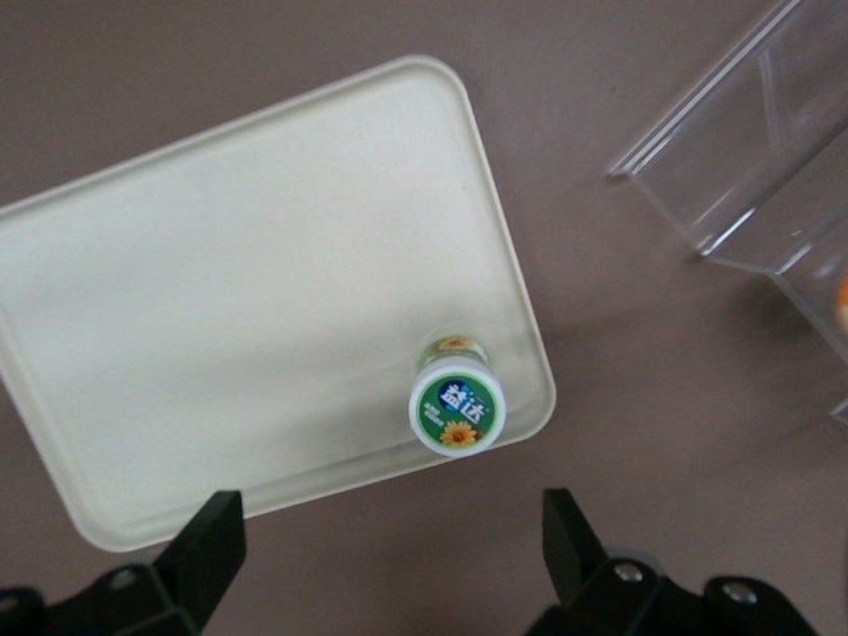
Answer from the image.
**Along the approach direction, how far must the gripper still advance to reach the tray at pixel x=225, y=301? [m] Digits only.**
0.214

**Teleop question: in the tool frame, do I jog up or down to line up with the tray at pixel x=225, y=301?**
up

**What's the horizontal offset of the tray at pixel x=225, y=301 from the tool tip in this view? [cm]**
13.7 to the left

